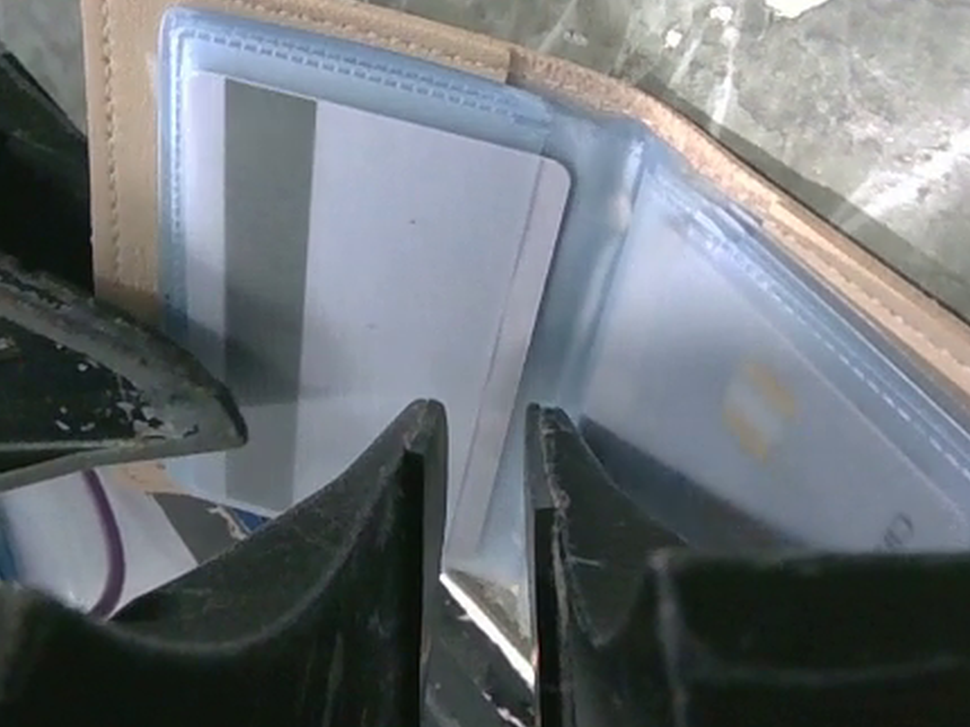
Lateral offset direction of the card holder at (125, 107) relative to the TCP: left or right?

It's left for the card holder at (125, 107).

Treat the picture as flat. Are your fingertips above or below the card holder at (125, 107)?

In the picture, the fingertips are below the card holder at (125, 107).

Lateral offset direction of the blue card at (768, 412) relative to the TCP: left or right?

It's right for the blue card at (768, 412).

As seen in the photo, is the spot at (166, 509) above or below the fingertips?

The spot at (166, 509) appears below the fingertips in the photo.

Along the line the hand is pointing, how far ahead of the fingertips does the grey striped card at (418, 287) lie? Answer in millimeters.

About 13mm, forward only.

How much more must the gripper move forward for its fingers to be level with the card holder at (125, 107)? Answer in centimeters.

2.5cm from the fingertips.

